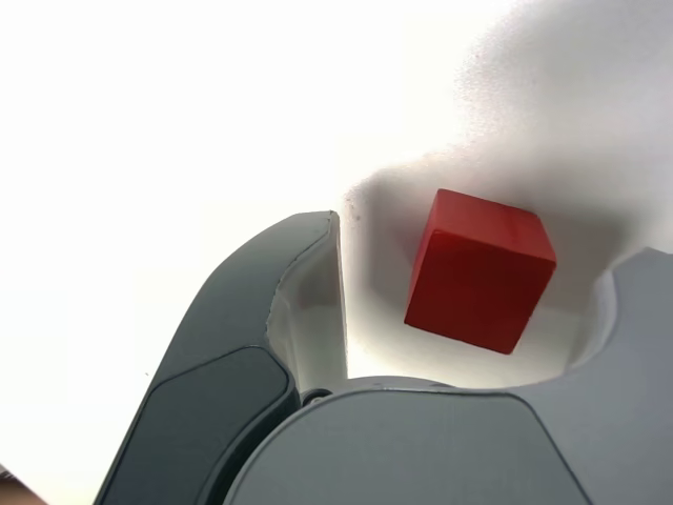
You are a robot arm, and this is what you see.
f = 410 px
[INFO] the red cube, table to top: 4.3 centimetres.
